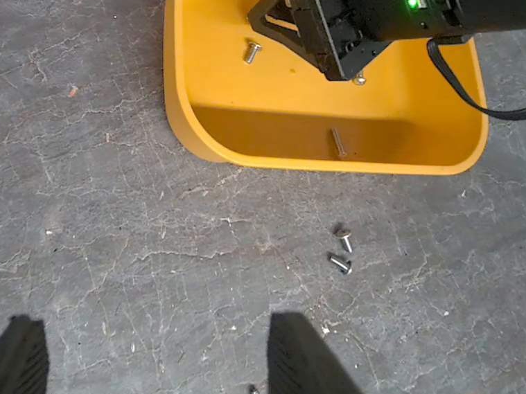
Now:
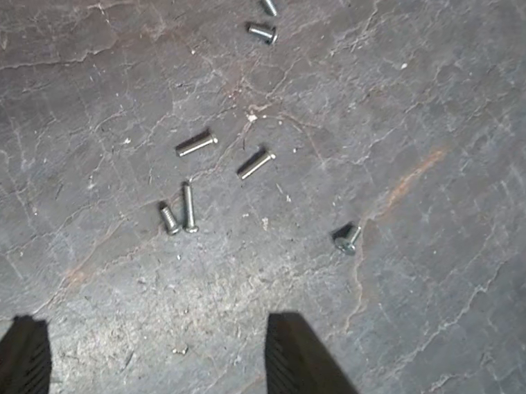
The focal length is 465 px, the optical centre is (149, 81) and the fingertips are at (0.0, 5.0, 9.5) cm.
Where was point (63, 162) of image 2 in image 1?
[187, 334]
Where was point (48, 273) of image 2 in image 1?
out of view
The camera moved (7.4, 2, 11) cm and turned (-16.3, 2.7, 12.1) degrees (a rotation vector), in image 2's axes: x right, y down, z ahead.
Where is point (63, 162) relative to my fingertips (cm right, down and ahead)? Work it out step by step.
Match in image 1: (187, 334)
Lens distortion: small
Corrected for the turn = (187, 334) rotated by (16.3, -2.7, -12.1) degrees = (196, 173)
Disparity in x = 196 − 63 = 133 px
Pixels from centre = 196 − 149 = 47 px
Depth = (focal length × move right − pixels from centre × move ahead) / disparity = (465 × 7.4 − 47 × 11) / 133 = (3441 − 517) / 133 = 2924 / 133 = 22.0 cm
Right of the camera ≈ -4.1 cm
Down from the camera ≈ 3.6 cm
Offset = (right, down, depth) − fingertips = (-4.1, 3.6, 22.0) − (0.0, 5.0, 9.5) = (-4.1, -1.4, 12.5) cm
If I closed now, would that point be between the fingertips? no
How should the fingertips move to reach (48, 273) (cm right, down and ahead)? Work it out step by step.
Match in image 1: out of view, so can't triangulate
Depth ≈ 21.9 cm
Right of the camera ≈ -4.8 cm
Down from the camera ≈ 8.5 cm
Offset = (right, down, depth) − fingertips = (-4.8, 8.5, 21.9) − (0.0, 5.0, 9.5) = (-4.8, 3.5, 12.4) cm
If I closed now, would that point be between the fingertips? no
